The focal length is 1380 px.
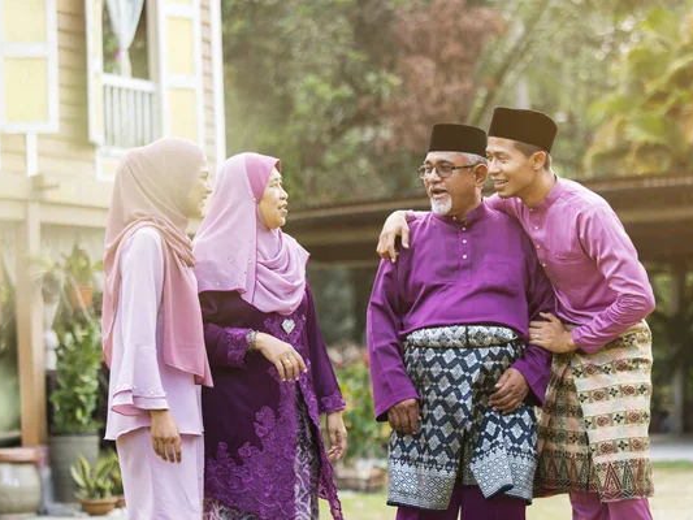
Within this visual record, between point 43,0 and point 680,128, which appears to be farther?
point 680,128

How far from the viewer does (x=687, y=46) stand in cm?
1834

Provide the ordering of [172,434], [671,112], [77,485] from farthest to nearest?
[671,112] → [77,485] → [172,434]

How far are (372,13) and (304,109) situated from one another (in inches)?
80.3

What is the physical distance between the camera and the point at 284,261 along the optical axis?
495 cm

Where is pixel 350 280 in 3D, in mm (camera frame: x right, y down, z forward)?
(73, 380, 25970)

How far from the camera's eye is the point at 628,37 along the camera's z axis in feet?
84.7

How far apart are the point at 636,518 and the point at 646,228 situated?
1053cm

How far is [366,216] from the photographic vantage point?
15643mm

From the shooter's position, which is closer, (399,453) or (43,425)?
(399,453)

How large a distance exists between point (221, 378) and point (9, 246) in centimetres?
707

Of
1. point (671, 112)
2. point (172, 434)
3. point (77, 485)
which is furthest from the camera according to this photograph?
point (671, 112)

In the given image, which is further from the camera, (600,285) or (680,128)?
(680,128)

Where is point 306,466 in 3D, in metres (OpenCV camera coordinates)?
(-0.14, 0.74, 4.92)

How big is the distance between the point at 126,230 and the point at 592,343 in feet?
5.56

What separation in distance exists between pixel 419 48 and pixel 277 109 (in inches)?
103

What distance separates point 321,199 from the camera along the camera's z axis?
24.1 metres

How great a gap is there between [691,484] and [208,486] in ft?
26.2

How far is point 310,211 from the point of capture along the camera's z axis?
1608 centimetres

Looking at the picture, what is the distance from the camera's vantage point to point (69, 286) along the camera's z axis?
37.5ft

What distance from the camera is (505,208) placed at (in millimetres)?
5196

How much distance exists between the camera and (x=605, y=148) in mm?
20215

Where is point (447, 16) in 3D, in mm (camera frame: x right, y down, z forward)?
(1623, -3902, 22075)
